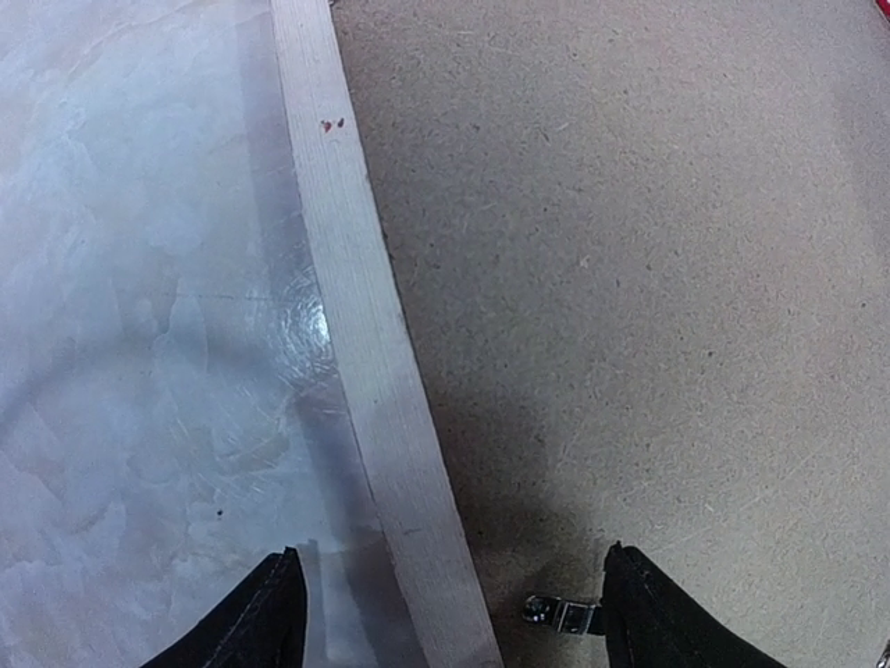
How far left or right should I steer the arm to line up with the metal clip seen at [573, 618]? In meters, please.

right by 0.029 m

